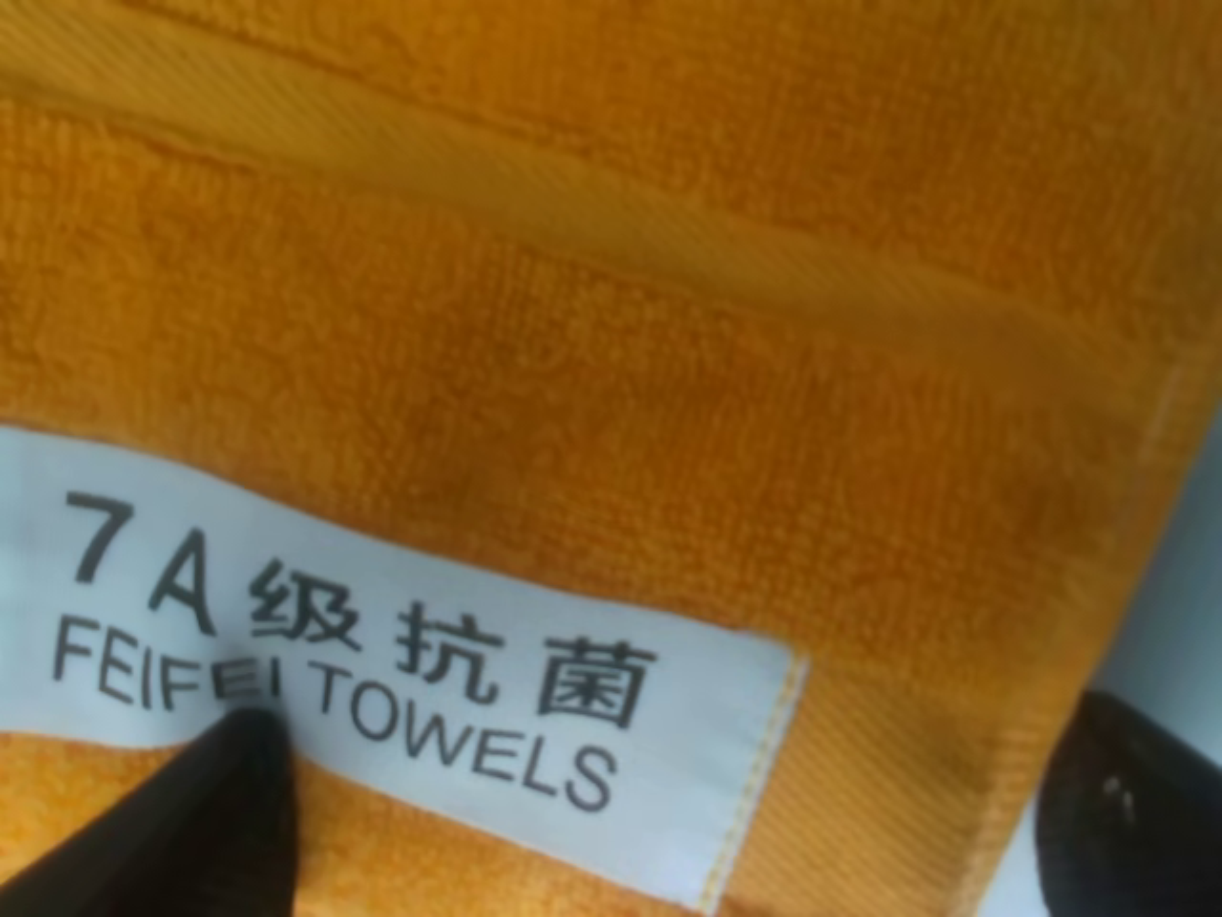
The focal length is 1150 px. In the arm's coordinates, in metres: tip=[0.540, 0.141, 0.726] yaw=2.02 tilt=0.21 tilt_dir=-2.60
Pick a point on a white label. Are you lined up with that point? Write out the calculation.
White label: at (384, 690)
Going straight down, the gripper lands at: (653, 747)
Gap right in the image ~ -0.023 m
Gap up in the image ~ 0.014 m
Image right, in the arm's axes = (cos(yaw), sin(yaw)) = (cos(2.02), sin(2.02)) = (-0.434, 0.901)
Image up, in the arm's axes = (-sin(yaw), cos(yaw)) = (-0.901, -0.434)
Move = gap right * image right + gap up * image up = -0.023 * (-0.434, 0.901) + 0.014 * (-0.901, -0.434) = (-0.003, -0.027) m
Target = tip + move = (0.540, 0.141) + (-0.003, -0.027) = (0.537, 0.114) m
Length of the move = sqrt((-0.003)**2 + (-0.027)**2) = 0.027 m
Lined up (within 0.02 m)? 0.027 >= 0.02, so no
